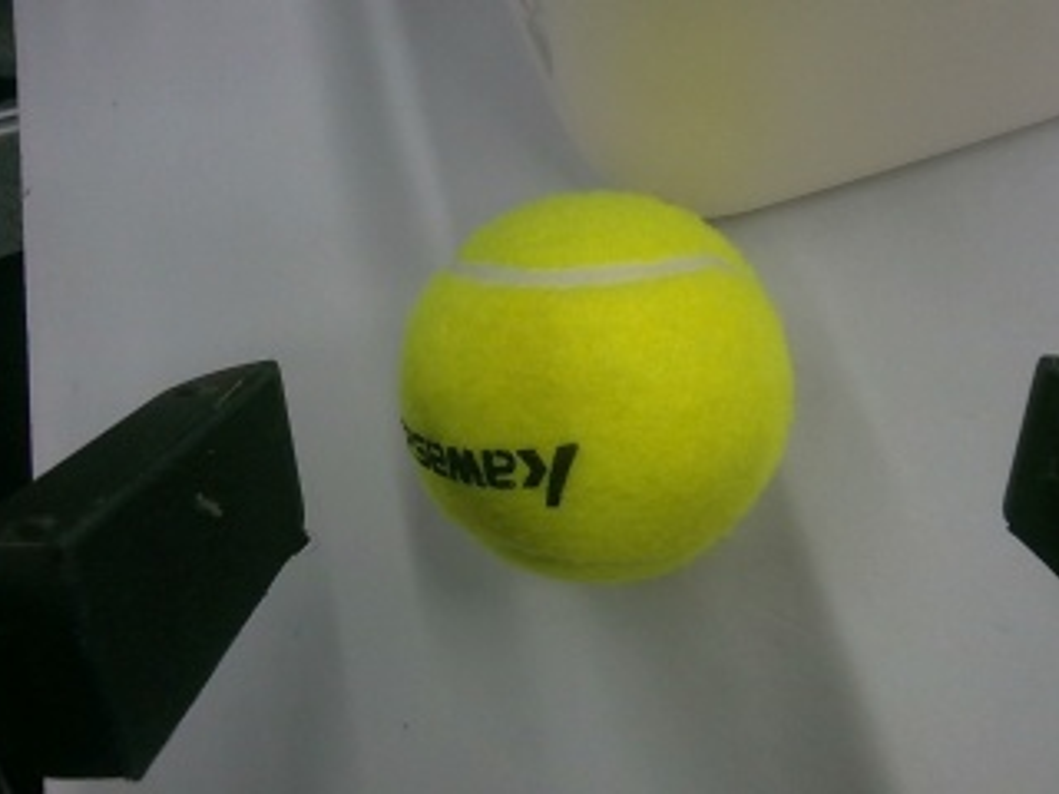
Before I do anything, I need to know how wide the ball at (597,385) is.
Approximately 2.4 inches.
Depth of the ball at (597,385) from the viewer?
Approximately 3.8 inches.
